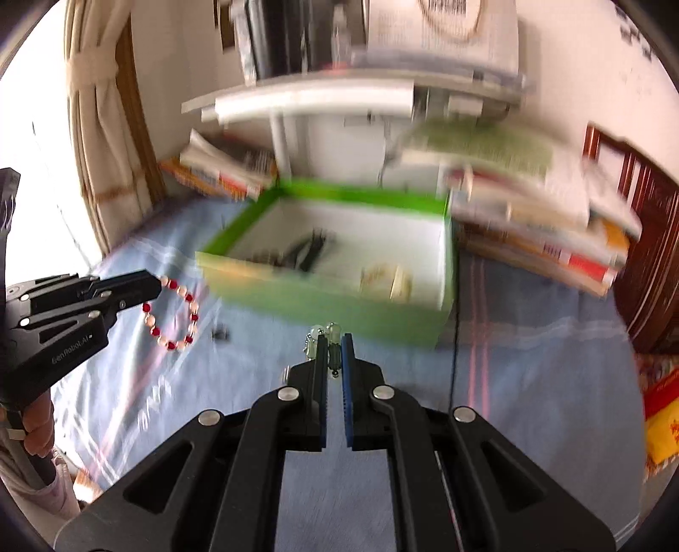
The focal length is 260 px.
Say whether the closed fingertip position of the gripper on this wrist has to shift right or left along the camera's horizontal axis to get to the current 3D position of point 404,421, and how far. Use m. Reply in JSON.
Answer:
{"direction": "right", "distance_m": 0.017}

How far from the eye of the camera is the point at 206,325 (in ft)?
0.954

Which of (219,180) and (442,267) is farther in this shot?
(219,180)

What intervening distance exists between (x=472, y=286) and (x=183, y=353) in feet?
1.195

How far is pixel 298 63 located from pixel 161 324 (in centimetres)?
39.7

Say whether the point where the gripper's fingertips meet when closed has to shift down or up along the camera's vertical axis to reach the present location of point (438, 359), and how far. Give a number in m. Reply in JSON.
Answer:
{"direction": "down", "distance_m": 0.048}

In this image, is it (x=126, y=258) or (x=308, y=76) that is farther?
(x=126, y=258)

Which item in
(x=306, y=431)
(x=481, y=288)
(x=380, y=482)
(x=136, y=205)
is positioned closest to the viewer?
(x=306, y=431)

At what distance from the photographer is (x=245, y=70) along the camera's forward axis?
1.081 ft

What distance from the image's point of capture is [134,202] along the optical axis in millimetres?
453

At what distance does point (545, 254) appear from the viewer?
0.294m

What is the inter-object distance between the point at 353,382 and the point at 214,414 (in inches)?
1.83

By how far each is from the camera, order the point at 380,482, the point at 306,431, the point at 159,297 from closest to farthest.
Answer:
the point at 306,431 < the point at 380,482 < the point at 159,297

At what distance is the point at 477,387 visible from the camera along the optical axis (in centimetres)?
21.0

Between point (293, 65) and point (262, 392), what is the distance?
15.43 inches

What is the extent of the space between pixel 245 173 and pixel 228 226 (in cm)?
22.8

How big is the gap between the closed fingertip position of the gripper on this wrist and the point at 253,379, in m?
0.152

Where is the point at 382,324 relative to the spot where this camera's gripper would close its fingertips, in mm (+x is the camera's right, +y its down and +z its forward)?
(42, 9, 109)

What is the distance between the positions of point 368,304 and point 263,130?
1.790 feet

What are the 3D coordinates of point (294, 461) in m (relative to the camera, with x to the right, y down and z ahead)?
(-0.035, 0.155, 0.177)

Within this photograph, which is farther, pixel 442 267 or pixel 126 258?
pixel 126 258

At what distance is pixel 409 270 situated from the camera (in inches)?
13.29

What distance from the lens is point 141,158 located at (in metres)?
0.438

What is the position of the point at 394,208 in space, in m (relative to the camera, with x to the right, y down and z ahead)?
(0.085, -0.100, 0.370)

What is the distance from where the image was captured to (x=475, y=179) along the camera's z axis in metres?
0.256

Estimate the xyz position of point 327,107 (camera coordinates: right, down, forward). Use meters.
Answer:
(-0.008, -0.176, 0.231)

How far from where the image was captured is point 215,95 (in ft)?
0.857
